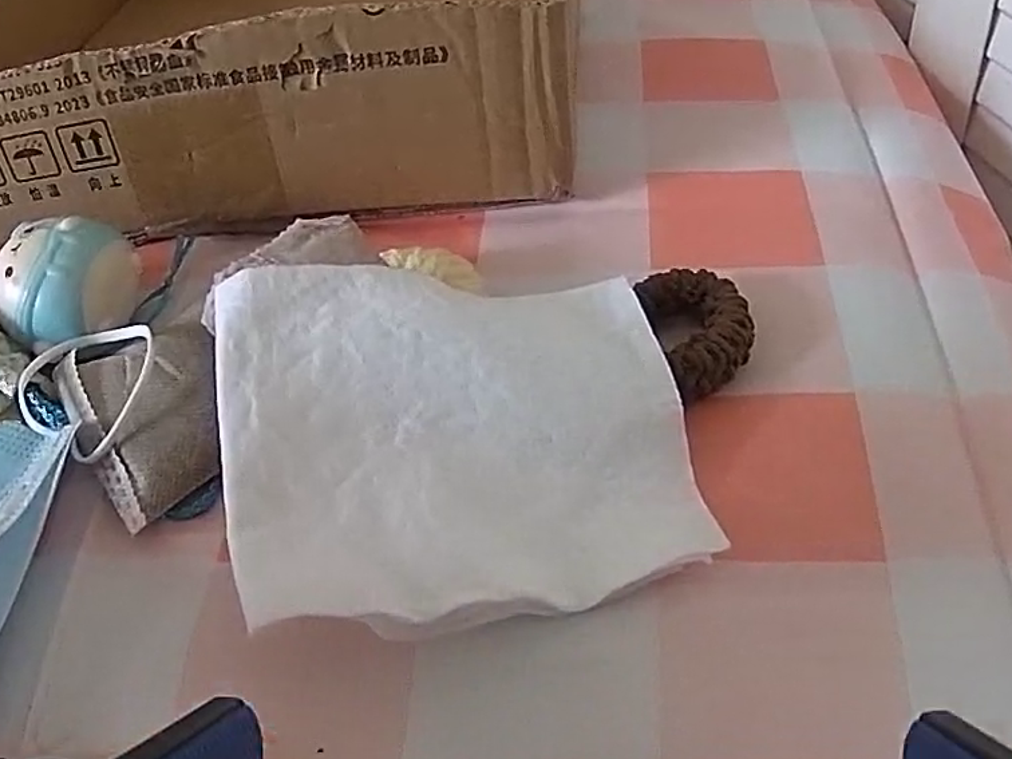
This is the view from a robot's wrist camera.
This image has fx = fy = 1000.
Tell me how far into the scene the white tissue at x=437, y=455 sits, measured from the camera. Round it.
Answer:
24 centimetres
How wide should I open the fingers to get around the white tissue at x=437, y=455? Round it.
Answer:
11 centimetres
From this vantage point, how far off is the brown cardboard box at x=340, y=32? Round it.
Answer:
27 centimetres
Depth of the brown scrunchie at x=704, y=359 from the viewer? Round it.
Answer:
27 centimetres
